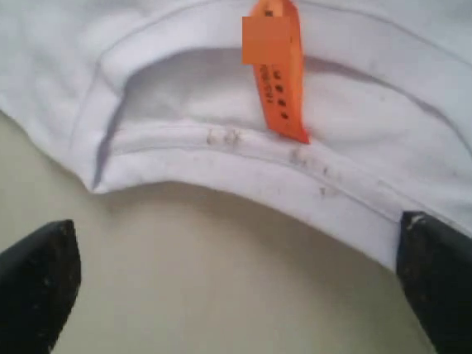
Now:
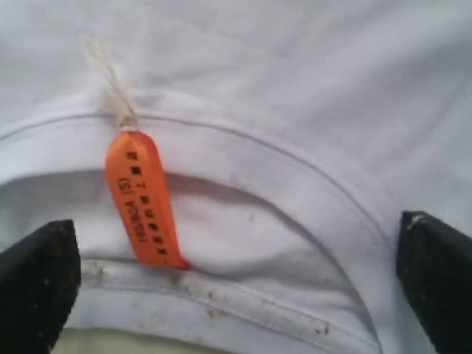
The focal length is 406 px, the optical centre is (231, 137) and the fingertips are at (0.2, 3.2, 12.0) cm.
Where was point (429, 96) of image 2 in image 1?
out of view
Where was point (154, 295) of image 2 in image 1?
[275, 166]
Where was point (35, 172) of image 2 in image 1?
[198, 46]
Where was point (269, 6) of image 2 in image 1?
out of view
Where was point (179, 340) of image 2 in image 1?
[289, 215]
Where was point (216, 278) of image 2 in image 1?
[334, 157]
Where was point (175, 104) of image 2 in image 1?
out of view
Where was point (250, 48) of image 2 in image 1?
out of view
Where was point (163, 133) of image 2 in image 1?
[310, 17]
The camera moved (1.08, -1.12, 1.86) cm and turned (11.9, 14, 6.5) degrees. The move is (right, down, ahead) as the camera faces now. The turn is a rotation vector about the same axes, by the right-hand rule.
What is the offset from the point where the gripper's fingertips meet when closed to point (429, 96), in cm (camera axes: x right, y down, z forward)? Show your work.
Same point in image 1: out of view, so can't triangulate
Depth ≈ 12.8 cm
Right of the camera = (x - centre x) * depth / focal length = (429 - 231) * 12.8 / 406 = 6.2 cm
Down from the camera = (y - centre y) * depth / focal length = (96 - 137) * 12.8 / 406 = -1.3 cm
From the fingertips = (right, down, depth) - fingertips = (6.2, -1.3, 12.8) - (0.2, 3.2, 12.0) = (6.0, -4.5, 0.8) cm
Between the fingers? no
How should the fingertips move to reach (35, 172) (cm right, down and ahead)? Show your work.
Same point in image 1: (198, 46)
Lens distortion: small
With the camera's turn undone = (198, 46) rotated by (-11.9, -14, -6.5) degrees = (90, 140)
Disparity in x = 90 - 35 = 55 px
Pixels from centre = 90 - 231 = -141 px
Depth = (focal length * move right - pixels from centre * move ahead) / disparity = (406 * 1.08 - (-141) * 1.86) / 55 = (438.48 - (-262.26)) / 55 = 700.74 / 55 = 12.7 cm
Right of the camera = (x - centre x) * depth / focal length = (35 - 231) * 12.7 / 406 = -6.1 cm
Down from the camera = (y - centre y) * depth / focal length = (172 - 137) * 12.7 / 406 = 1.1 cm
From the fingertips = (right, down, depth) - fingertips = (-6.1, 1.1, 12.7) - (0.2, 3.2, 12.0) = (-6.3, -2.1, 0.7) cm
Between the fingers? no
